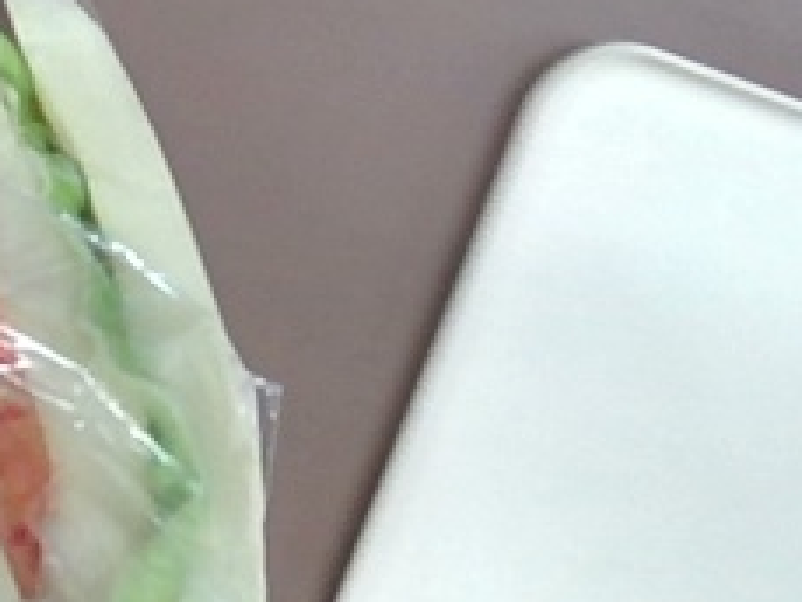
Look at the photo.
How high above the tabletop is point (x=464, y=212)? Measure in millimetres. roughly 0 mm
